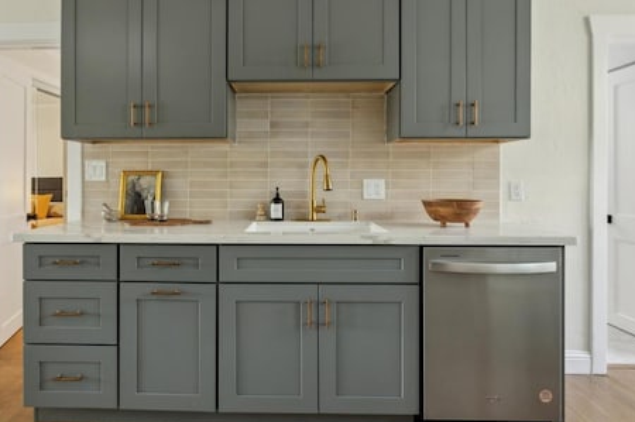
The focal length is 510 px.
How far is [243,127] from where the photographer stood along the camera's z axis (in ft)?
9.88

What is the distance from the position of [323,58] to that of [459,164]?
3.57ft

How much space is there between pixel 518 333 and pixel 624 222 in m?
2.16

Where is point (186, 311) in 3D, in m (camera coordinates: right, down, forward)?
(-0.60, 0.46, 2.33)

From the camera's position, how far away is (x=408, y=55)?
101 inches

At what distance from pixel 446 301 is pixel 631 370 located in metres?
1.72

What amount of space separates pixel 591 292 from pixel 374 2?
83.9 inches

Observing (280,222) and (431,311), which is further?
(280,222)

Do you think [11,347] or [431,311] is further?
[11,347]

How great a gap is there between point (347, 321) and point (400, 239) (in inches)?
17.4

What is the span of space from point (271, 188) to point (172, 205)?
609mm

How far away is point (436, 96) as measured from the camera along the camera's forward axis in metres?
2.61

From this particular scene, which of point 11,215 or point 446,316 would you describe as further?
point 11,215

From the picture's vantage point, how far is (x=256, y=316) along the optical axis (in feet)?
7.67

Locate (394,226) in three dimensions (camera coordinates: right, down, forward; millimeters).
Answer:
(419, 81, 2843)

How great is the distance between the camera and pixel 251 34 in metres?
2.54

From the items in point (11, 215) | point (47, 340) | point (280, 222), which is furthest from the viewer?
point (11, 215)

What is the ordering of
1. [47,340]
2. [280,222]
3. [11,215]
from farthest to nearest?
1. [11,215]
2. [280,222]
3. [47,340]

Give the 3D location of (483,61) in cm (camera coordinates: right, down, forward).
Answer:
(84, -77, 259)

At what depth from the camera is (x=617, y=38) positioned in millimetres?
3087

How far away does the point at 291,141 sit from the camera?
3.02 metres

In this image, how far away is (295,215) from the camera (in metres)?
3.05

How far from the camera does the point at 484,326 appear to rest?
2.38 meters
